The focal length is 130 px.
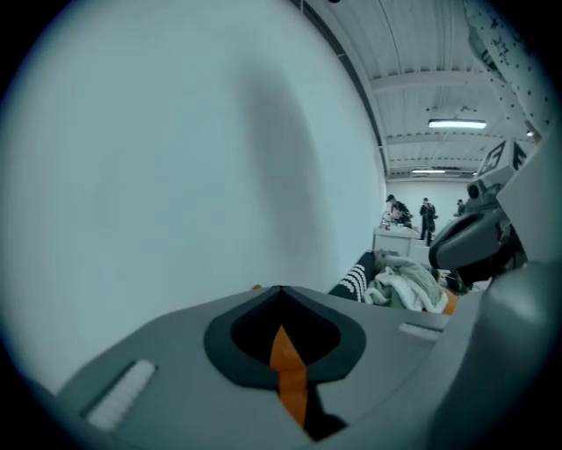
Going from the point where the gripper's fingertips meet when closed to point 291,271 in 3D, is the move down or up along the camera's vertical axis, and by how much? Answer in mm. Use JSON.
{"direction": "down", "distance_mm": 61}

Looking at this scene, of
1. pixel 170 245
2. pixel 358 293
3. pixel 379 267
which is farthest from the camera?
pixel 379 267

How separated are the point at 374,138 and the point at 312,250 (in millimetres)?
3393

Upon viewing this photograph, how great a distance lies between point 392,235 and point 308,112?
5.037ft

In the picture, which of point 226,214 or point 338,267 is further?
point 338,267

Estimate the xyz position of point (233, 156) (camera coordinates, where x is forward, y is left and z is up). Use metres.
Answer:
(0.191, 0.076, 0.106)

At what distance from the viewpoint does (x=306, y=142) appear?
335 millimetres

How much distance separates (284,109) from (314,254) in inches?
15.71

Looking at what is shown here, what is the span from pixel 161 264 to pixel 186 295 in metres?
0.056

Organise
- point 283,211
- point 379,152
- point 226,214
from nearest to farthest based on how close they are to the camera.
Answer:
point 226,214 → point 283,211 → point 379,152

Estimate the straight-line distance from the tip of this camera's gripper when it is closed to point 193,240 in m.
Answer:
0.137

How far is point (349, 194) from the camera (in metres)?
0.616

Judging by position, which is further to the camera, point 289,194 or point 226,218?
point 289,194

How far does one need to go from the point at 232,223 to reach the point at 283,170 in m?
0.157

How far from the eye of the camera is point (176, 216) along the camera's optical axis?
141 millimetres

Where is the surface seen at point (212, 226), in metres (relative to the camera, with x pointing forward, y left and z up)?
(0.176, 0.097, -0.004)

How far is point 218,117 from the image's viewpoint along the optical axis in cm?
16.3

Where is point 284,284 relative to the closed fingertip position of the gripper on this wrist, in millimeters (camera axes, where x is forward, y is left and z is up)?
(178, 2, -86)

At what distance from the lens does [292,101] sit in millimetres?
286

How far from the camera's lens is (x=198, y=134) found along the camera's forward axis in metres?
0.148

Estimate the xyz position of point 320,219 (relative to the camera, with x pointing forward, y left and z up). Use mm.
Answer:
(397, -121, 13)

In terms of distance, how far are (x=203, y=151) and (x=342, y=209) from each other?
0.526m

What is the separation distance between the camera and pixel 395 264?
671mm

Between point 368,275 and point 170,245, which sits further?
point 368,275

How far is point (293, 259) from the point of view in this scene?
309 mm

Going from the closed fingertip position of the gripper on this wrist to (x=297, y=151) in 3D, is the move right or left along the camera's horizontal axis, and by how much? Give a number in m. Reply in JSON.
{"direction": "right", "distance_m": 0.031}

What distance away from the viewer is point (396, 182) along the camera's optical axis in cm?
447.1
